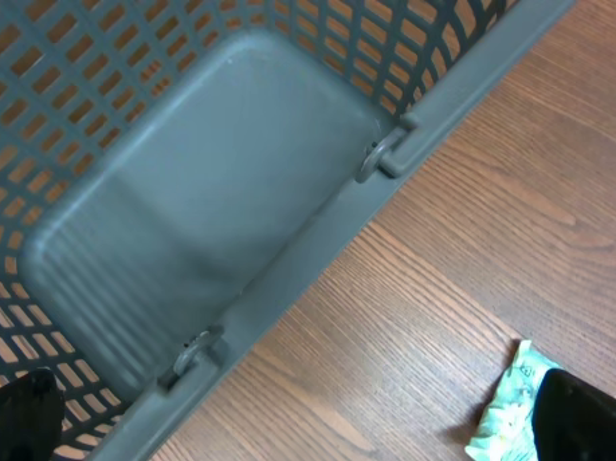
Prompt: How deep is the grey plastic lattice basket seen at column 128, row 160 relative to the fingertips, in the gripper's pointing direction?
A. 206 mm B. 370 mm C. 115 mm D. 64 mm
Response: B.

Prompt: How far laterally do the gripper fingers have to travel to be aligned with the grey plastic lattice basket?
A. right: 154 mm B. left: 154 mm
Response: B.

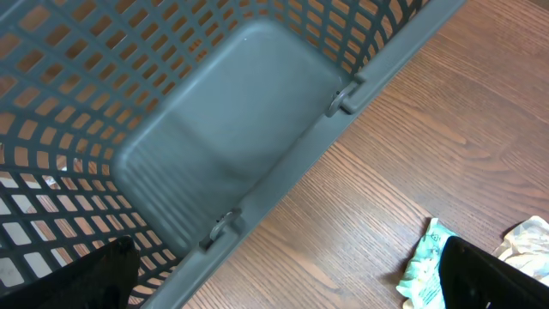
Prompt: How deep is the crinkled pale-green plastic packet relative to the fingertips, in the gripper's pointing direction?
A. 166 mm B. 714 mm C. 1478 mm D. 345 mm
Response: A.

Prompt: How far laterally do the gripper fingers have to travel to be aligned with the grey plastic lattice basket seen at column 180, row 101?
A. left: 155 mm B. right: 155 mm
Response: A.

